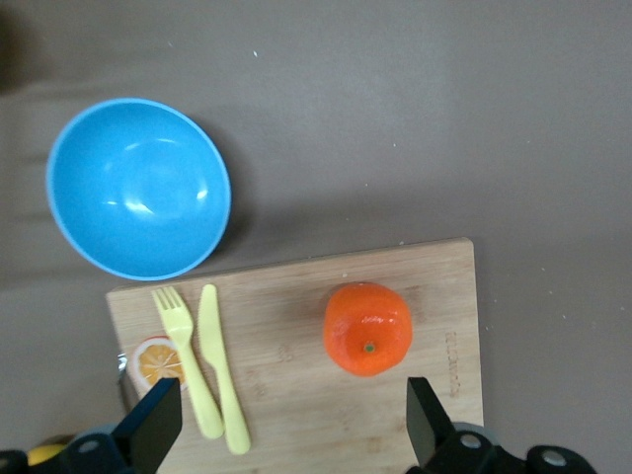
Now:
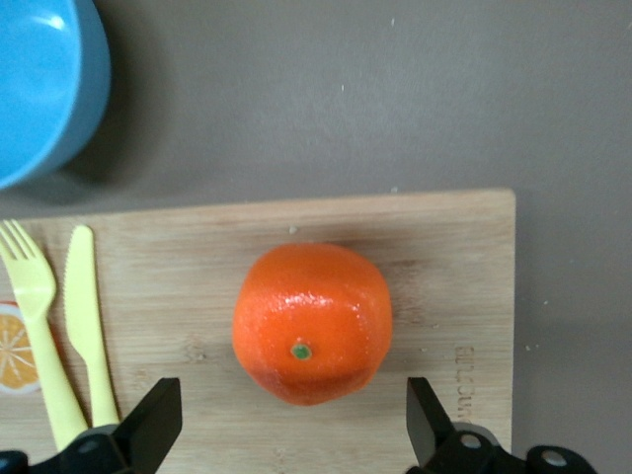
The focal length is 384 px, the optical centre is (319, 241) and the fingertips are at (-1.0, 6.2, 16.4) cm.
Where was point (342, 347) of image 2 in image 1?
[389, 344]
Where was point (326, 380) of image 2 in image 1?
[382, 361]
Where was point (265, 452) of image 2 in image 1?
[333, 411]
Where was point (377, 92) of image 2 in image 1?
[387, 185]
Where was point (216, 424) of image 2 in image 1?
[301, 397]
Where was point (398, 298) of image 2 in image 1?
[410, 308]
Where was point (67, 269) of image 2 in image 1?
[200, 312]
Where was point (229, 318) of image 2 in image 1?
[308, 331]
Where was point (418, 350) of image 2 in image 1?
[423, 337]
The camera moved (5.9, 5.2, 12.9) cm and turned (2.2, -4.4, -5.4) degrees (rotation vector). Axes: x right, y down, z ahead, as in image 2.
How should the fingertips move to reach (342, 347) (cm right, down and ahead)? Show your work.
Same point in image 1: (389, 344)
Lens distortion: small
Without the rotation = (389, 344) rotated by (-2.2, 4.4, 5.4) degrees = (410, 370)
Disparity in x = 410 - 342 = 68 px
Pixels from centre = 410 - 319 = 91 px
Depth = (focal length * move right - pixels from centre * move ahead) / disparity = (384 * 5.9 - 91 * 12.9) / 68 = (2265.6 - 1173.9) / 68 = 1091.7 / 68 = 16.1 cm
Right of the camera = (x - centre x) * depth / focal length = (342 - 319) * 16.1 / 384 = 1.0 cm
Down from the camera = (y - centre y) * depth / focal length = (347 - 241) * 16.1 / 384 = 4.4 cm
Offset = (right, down, depth) - fingertips = (1.0, 4.4, 16.1) - (-1.0, 6.2, 16.4) = (2.0, -1.8, -0.3) cm
Between the fingers? maybe
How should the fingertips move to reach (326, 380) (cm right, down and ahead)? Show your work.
Same point in image 1: (382, 361)
Lens distortion: small
Without the rotation = (382, 361) rotated by (-2.2, 4.4, 5.4) degrees = (401, 386)
Disparity in x = 401 - 326 = 75 px
Pixels from centre = 401 - 319 = 82 px
Depth = (focal length * move right - pixels from centre * move ahead) / disparity = (384 * 5.9 - 82 * 12.9) / 75 = (2265.6 - 1057.8) / 75 = 1207.8 / 75 = 16.1 cm
Right of the camera = (x - centre x) * depth / focal length = (326 - 319) * 16.1 / 384 = 0.3 cm
Down from the camera = (y - centre y) * depth / focal length = (380 - 241) * 16.1 / 384 = 5.8 cm
Offset = (right, down, depth) - fingertips = (0.3, 5.8, 16.1) - (-1.0, 6.2, 16.4) = (1.3, -0.4, -0.3) cm
Between the fingers? yes
